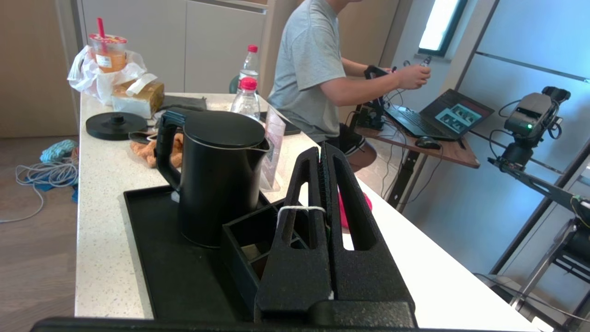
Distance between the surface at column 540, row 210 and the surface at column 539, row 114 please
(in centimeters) Best guess: 64.0 centimeters.
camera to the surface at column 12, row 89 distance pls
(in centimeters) About 178.9 centimeters.
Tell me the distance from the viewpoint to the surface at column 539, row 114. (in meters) Looks like 0.840 meters.
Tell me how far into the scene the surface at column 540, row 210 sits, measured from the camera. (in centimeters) The depth is 125.6 centimeters.
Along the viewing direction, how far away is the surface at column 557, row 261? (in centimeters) 99.2 centimeters.
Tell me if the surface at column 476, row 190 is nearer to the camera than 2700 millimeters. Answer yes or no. Yes
